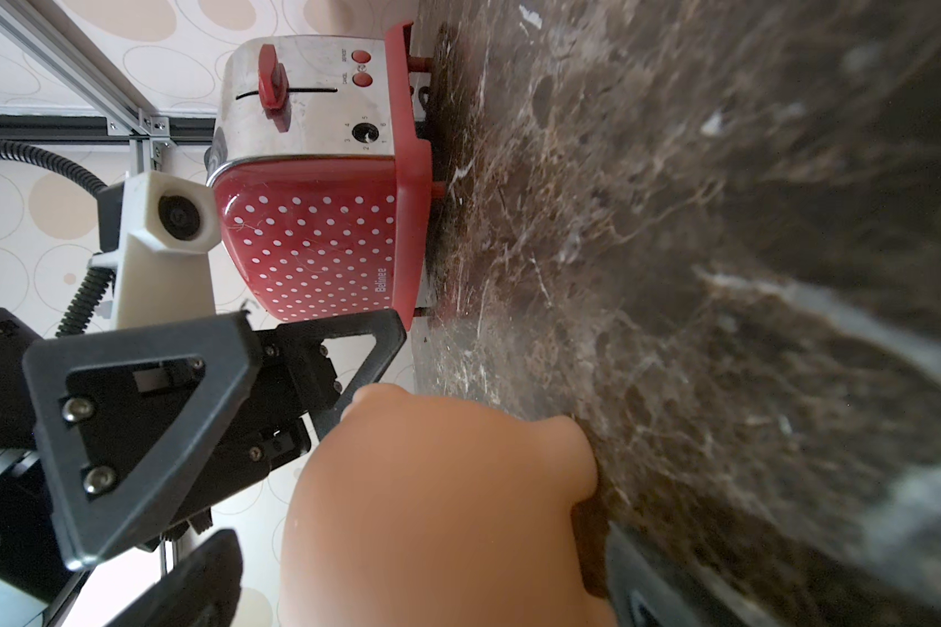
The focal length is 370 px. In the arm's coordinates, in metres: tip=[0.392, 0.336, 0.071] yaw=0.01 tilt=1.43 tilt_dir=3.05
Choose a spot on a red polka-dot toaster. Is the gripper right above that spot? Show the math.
Red polka-dot toaster: pixel (320, 163)
Spot straight below the gripper: (467, 540)
Gap right in the image ≈ -0.233 m
Gap up in the image ≈ 0.091 m
Image right, in the arm's axes = (cos(yaw), sin(yaw)) = (cos(0.01), sin(0.01)) = (1.000, 0.010)
Image up, in the arm's axes = (-sin(yaw), cos(yaw)) = (-0.010, 1.000)
Move = gap right × image right + gap up × image up = -0.233 × (1.000, 0.010) + 0.091 × (-0.010, 1.000) = (-0.234, 0.089) m
Goal = tip + move = (0.392, 0.336) + (-0.234, 0.089) = (0.158, 0.425) m
Distance to move = √((-0.234)² + 0.089²) = 0.250 m
Lined up (within 0.02 m)? 0.250 ≥ 0.02, so no
